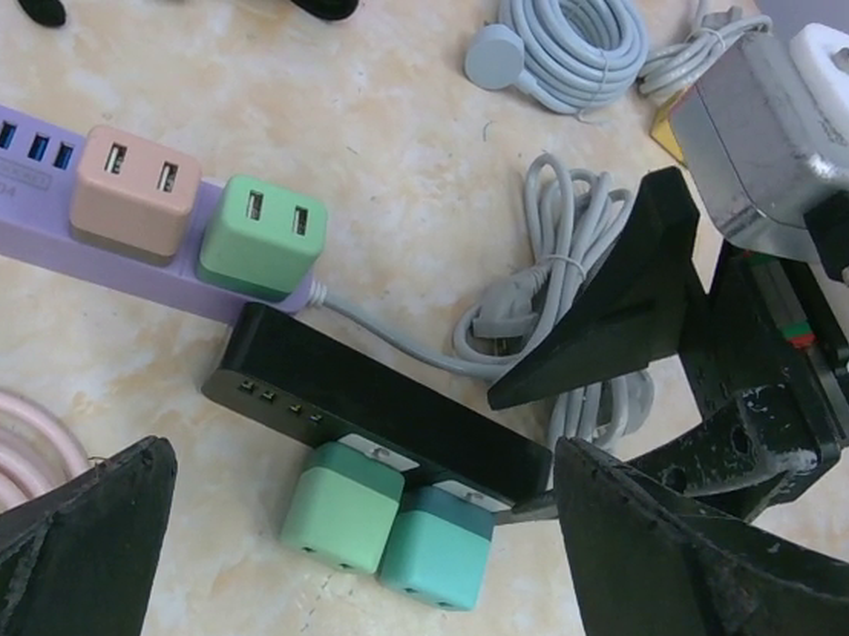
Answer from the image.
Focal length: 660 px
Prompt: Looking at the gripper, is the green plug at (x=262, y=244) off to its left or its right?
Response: left

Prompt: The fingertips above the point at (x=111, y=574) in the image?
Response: yes

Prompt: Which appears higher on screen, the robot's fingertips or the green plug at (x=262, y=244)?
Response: the green plug at (x=262, y=244)

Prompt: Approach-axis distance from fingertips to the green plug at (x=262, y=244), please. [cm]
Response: approx. 11.0 cm

